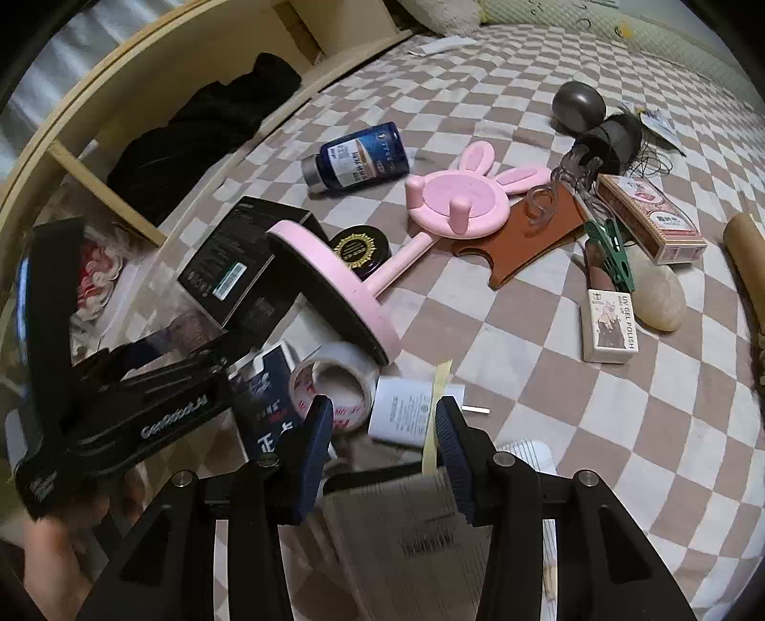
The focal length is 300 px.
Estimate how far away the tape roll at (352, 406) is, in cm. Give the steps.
Physical size ≈ 4.5 cm
Edge pixels: (296, 365), (373, 402)
Size in pixels = √((373 - 296)² + (402 - 365)²) = 85 px
Distance from the camera = focal length × physical size / size in pixels = 300 × 4.5 / 85 = 15.9 cm
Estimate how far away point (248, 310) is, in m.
0.183
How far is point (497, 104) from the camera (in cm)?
24.8
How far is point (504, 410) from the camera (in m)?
0.149
